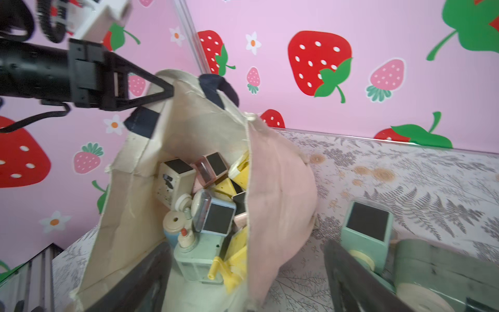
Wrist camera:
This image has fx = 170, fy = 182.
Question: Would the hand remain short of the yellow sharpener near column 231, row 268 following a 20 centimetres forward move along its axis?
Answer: no

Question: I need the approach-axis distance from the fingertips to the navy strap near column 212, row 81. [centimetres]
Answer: 13.5 centimetres

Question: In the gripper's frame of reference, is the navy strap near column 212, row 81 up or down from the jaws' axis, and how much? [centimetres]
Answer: up 6.8 centimetres

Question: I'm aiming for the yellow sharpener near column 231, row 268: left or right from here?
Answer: left

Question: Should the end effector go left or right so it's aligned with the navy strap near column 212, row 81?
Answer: left

